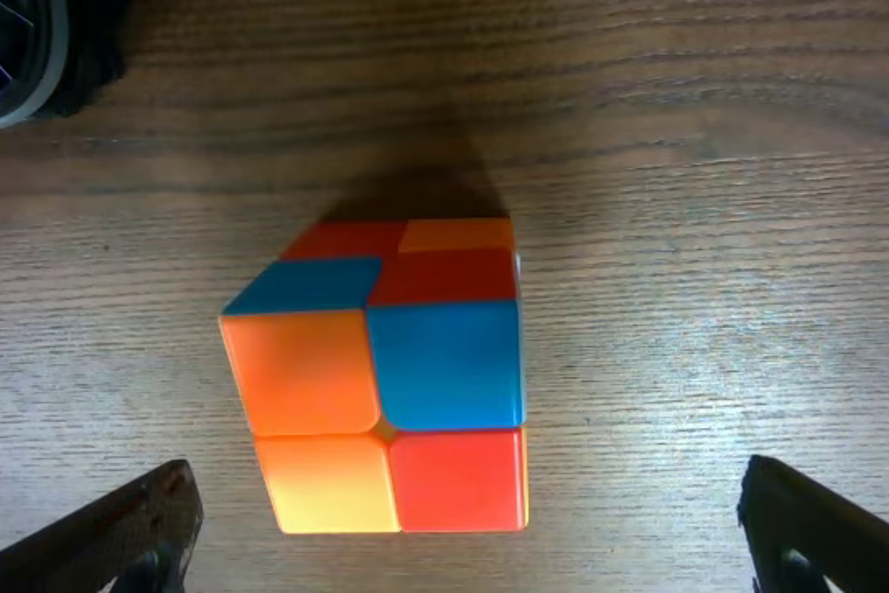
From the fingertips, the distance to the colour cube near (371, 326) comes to 3.3 centimetres.
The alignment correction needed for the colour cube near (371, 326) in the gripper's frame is 1.4 centimetres left and 3.0 centimetres up.
